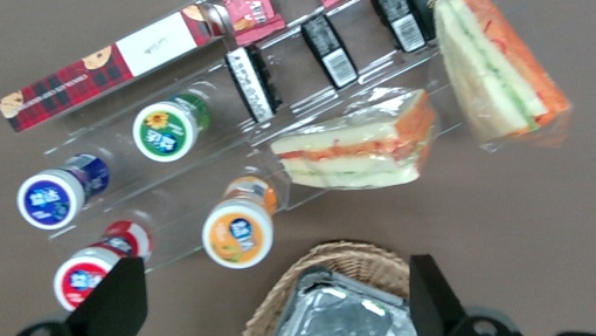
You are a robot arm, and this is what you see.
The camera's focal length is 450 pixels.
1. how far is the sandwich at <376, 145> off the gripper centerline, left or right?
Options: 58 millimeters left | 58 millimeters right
58 millimeters right
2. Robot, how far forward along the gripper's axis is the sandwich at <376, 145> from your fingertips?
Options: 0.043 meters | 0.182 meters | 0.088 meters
0.182 meters
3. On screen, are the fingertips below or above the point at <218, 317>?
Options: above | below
above
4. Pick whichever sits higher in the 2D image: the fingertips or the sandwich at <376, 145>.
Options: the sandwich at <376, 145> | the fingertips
the sandwich at <376, 145>
